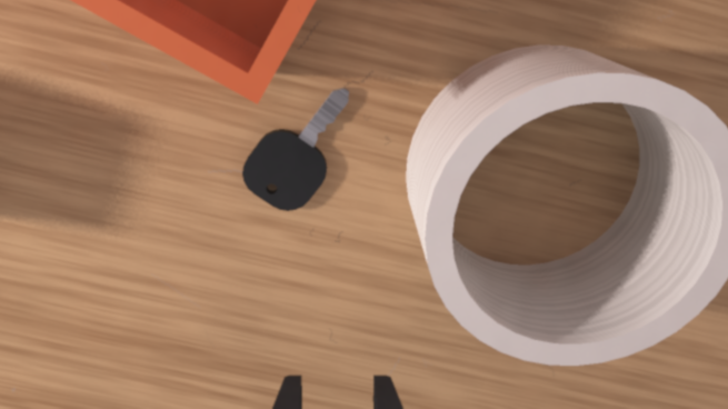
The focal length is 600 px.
Is the key less than 13 centimetres away from the gripper tips or not? yes
How far sideways, vertically and forward or back is the spot at pixel [148, 163] from the tool tip? left 6.8 centimetres, up 1.9 centimetres, forward 9.2 centimetres
From the wrist camera, does the roll of tape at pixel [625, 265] show up left or right of the gripper? right
In gripper-forward terms, how far away is the roll of tape from the tips? 7.0 centimetres
